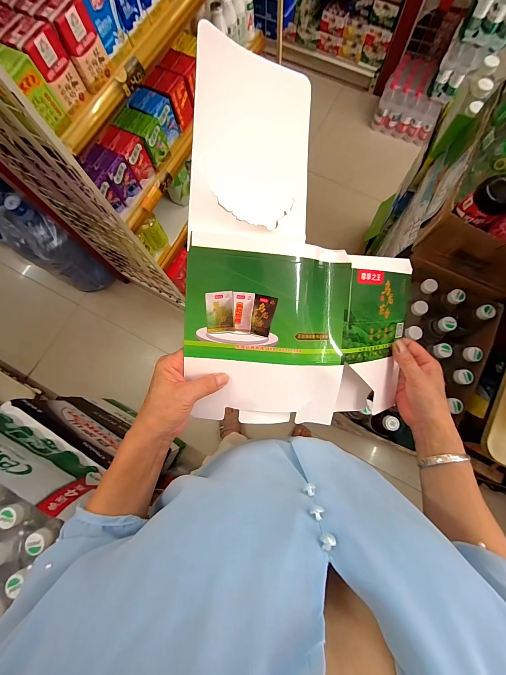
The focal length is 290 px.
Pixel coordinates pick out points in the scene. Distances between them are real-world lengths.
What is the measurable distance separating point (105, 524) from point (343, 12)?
7.058 feet

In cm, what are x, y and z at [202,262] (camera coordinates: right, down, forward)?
(-5.3, -7.8, 29.9)

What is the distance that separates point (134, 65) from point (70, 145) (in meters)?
0.21

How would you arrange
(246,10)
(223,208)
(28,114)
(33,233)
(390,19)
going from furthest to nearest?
(390,19), (33,233), (246,10), (28,114), (223,208)

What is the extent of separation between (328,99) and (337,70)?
0.467 feet

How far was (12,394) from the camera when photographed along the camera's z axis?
3.892ft

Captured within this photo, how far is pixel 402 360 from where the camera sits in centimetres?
37.3

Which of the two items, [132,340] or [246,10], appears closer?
[246,10]

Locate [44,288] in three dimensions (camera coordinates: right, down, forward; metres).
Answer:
(-1.028, -0.242, 1.422)

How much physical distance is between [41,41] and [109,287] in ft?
3.51

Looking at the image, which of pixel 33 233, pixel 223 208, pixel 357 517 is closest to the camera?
pixel 357 517

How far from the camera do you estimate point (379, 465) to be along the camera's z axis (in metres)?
1.14

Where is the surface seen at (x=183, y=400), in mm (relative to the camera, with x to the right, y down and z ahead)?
(-72, 66, 298)

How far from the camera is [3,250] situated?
1.43 meters

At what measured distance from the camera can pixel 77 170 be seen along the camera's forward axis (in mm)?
524

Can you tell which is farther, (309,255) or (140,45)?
(140,45)

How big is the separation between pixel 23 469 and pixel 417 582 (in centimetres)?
65.5

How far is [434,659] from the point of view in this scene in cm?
13.1

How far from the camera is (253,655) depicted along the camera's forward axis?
13.0cm

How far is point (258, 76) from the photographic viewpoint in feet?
0.98

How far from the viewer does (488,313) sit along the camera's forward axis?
0.64 m

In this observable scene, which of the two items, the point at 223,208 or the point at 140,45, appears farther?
the point at 140,45

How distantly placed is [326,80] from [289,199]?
75.68 inches
